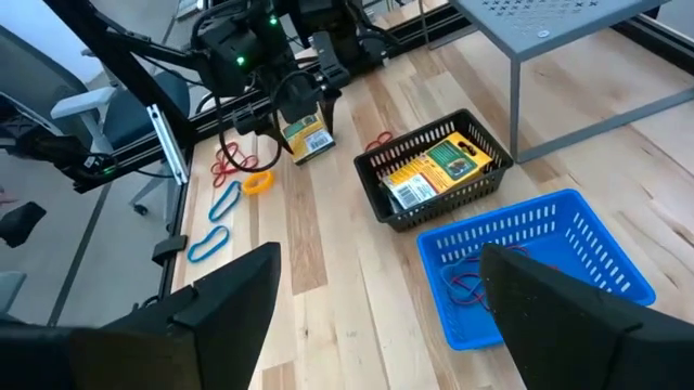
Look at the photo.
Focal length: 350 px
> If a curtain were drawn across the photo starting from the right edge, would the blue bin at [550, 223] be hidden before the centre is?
yes
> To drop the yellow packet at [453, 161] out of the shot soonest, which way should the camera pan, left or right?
left
